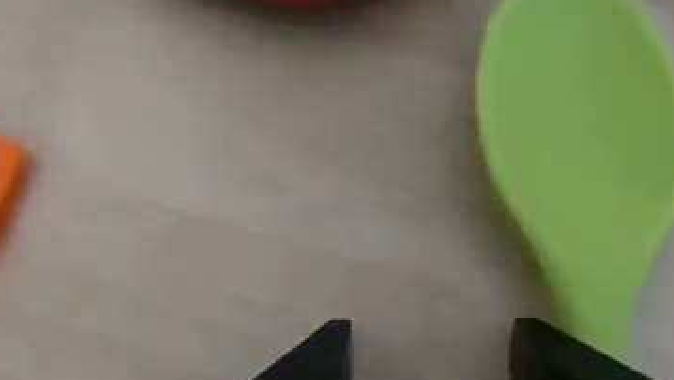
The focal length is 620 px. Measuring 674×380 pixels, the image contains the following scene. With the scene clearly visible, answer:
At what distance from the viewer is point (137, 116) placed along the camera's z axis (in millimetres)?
131

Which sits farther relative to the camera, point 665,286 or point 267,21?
point 267,21

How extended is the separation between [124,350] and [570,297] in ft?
0.27

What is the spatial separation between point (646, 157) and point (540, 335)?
0.05 meters

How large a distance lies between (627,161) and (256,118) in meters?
0.07

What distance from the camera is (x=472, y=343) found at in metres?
0.11

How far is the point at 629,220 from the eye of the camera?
111 mm

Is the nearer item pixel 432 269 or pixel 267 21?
pixel 432 269

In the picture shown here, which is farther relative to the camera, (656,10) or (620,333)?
(656,10)

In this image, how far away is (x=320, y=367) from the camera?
82 millimetres

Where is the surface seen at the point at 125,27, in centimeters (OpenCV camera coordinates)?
(-4.5, -3.5, 13.9)

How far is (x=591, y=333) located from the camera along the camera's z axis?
105mm

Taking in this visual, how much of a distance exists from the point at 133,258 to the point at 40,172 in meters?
0.03

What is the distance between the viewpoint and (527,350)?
0.310ft

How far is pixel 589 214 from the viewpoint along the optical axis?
0.11 metres

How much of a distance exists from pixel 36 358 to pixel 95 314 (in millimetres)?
13

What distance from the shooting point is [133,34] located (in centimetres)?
13.8

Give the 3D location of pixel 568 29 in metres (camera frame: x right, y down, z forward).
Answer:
(0.046, -0.032, 0.122)

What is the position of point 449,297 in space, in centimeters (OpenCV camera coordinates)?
(2.2, 2.1, 11.6)

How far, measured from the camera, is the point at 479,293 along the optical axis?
0.12 metres

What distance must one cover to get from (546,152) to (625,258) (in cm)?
2.4
